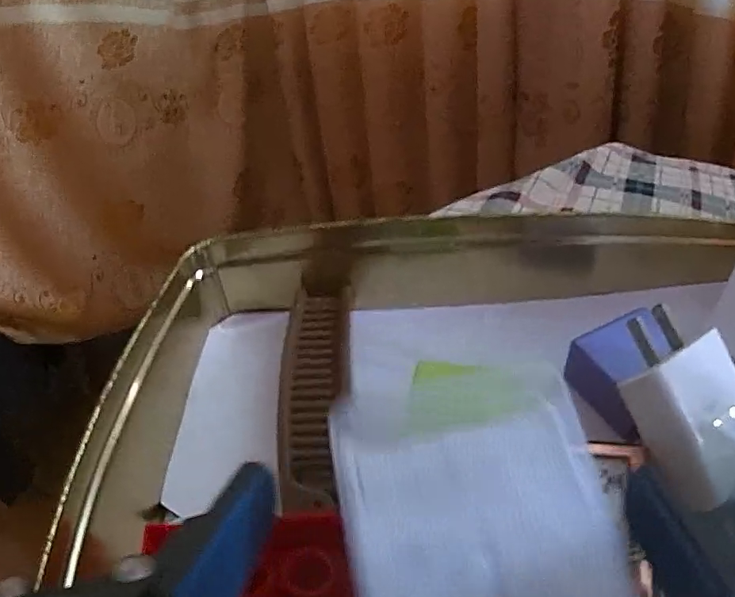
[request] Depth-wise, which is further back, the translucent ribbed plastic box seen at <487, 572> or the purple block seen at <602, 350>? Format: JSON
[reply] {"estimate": "purple block"}
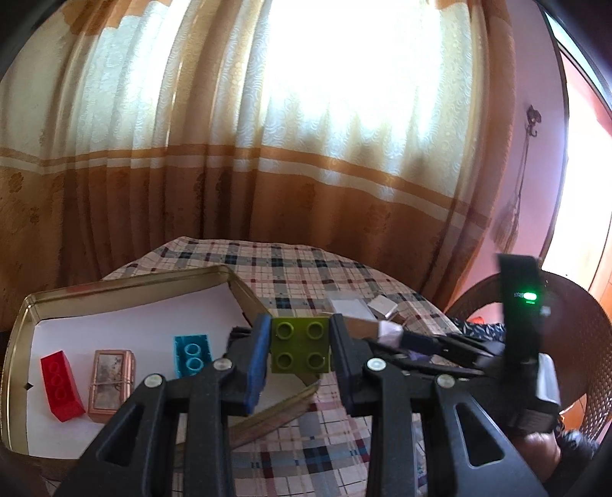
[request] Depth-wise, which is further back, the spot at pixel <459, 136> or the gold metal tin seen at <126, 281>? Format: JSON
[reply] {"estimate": "spot at pixel <459, 136>"}
